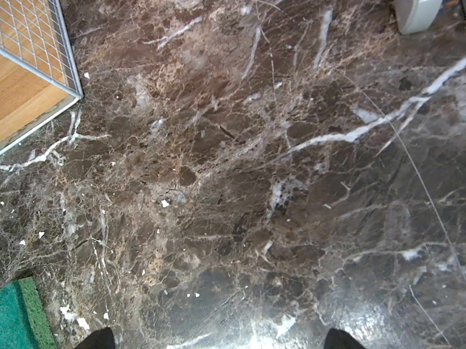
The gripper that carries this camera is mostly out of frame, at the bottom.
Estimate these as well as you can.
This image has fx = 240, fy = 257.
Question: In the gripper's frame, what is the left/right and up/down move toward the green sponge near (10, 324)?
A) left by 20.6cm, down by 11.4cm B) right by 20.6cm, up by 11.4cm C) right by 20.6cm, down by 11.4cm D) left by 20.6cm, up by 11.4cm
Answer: A

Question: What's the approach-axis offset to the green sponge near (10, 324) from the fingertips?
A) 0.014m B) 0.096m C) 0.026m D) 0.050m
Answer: B

